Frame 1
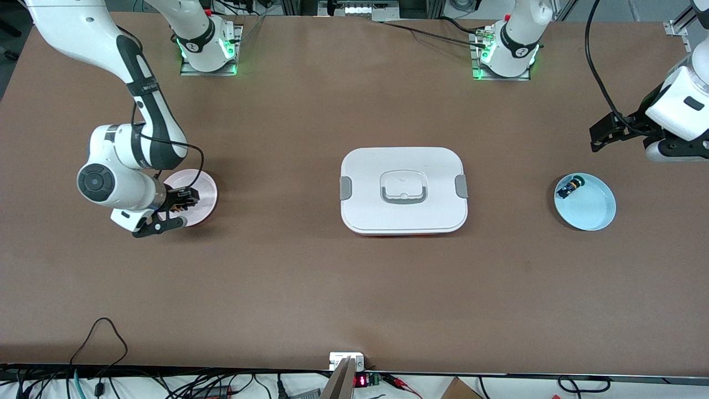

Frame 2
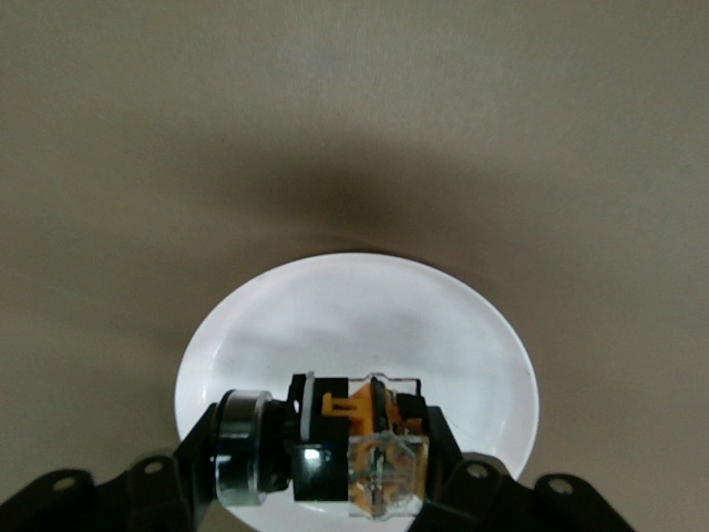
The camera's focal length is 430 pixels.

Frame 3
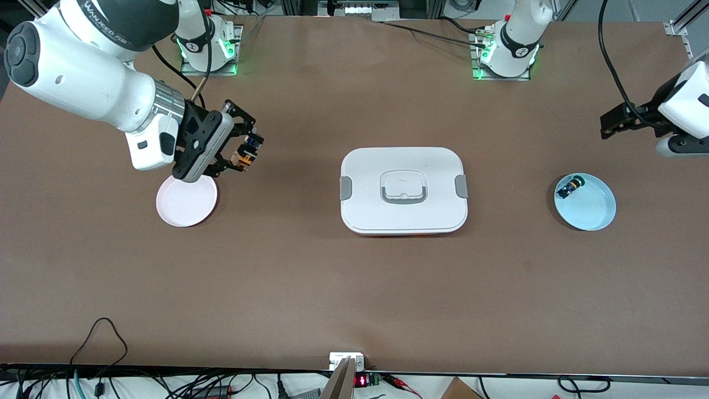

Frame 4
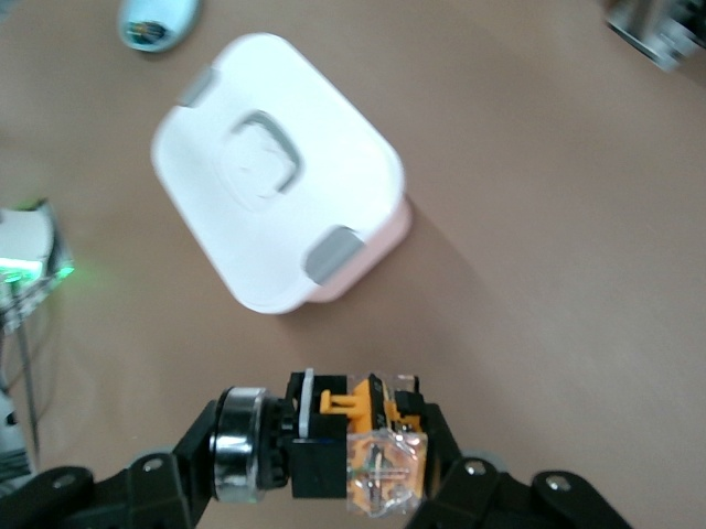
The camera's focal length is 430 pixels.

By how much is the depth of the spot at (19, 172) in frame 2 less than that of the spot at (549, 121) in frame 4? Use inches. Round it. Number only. 13
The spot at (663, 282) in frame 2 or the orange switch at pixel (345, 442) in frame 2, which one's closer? orange switch at pixel (345, 442) in frame 2
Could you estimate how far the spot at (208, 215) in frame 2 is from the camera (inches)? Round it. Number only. 8
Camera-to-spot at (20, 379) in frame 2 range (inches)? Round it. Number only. 9
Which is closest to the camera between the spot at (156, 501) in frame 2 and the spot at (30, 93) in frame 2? spot at (156, 501) in frame 2
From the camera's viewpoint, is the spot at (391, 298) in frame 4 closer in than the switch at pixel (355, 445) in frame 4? No.
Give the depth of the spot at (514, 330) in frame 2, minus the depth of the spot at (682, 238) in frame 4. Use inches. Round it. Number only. -9
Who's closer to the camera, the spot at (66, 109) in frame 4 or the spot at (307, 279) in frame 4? spot at (307, 279) in frame 4
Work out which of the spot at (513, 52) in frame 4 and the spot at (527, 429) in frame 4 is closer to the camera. spot at (527, 429) in frame 4
